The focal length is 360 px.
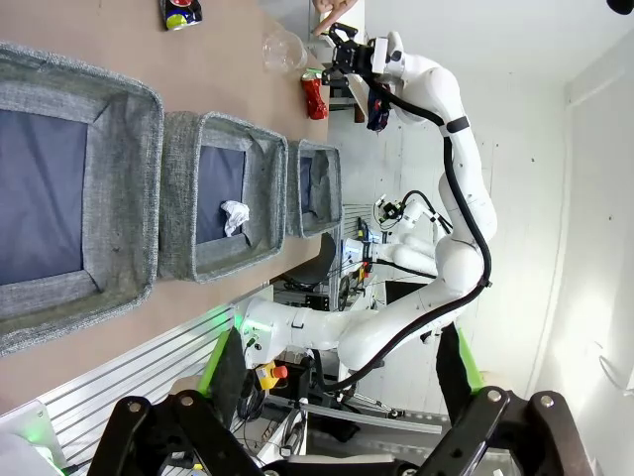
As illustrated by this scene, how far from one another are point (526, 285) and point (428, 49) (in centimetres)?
254.1

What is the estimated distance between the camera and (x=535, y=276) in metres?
3.27

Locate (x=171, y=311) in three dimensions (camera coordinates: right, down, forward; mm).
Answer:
(-225, 104, 503)

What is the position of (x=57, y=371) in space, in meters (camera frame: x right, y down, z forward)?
(-0.290, 0.142, 0.302)

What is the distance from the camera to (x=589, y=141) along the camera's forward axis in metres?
2.46

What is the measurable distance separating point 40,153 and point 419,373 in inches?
158.13

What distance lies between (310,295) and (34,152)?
1.96 meters

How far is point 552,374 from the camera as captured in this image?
2.90 meters

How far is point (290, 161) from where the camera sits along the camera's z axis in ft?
2.44

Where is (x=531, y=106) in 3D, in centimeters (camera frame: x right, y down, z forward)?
(215.4, -139.2, 305.8)

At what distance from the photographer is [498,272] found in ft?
11.19

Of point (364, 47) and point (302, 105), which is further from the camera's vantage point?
point (302, 105)

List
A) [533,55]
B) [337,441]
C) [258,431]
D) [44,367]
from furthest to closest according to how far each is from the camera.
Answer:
[337,441], [533,55], [258,431], [44,367]

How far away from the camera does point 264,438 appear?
105.6 centimetres

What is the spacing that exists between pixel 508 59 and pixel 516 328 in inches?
107.20

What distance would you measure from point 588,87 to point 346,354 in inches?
125.13

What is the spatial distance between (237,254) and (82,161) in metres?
0.36

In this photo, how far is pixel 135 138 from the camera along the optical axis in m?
0.34

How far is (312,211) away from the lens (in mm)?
1014

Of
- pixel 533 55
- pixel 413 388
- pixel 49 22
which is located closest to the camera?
pixel 49 22

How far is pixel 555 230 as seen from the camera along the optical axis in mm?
3146

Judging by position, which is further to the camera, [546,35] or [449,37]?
[449,37]

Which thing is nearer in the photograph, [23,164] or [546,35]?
[23,164]
